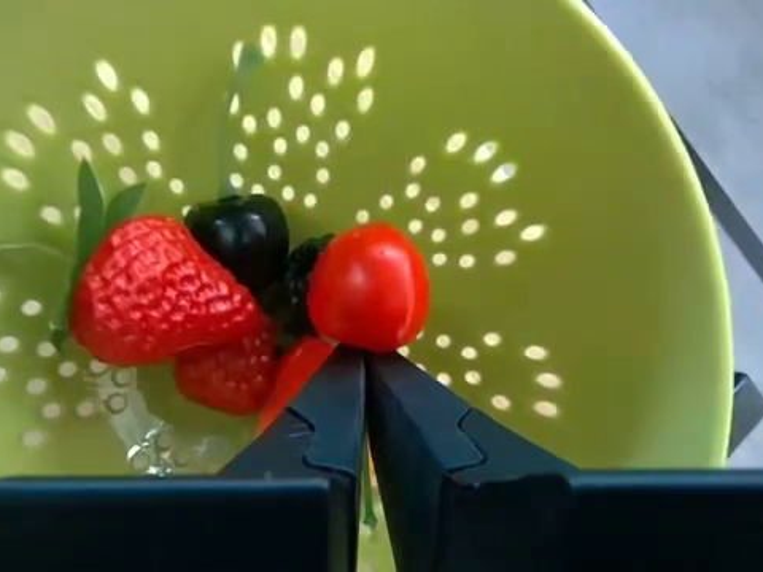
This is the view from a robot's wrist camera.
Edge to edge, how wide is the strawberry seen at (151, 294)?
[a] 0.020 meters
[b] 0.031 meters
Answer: [b]
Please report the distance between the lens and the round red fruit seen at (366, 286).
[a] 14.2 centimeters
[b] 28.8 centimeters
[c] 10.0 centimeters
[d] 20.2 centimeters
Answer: [c]
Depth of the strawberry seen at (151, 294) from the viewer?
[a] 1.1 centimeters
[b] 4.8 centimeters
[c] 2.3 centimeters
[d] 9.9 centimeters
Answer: [d]
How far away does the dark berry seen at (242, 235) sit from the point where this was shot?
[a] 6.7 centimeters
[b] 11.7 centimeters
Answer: [b]
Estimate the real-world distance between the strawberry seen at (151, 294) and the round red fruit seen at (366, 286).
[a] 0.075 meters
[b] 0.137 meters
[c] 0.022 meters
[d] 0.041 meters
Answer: [d]
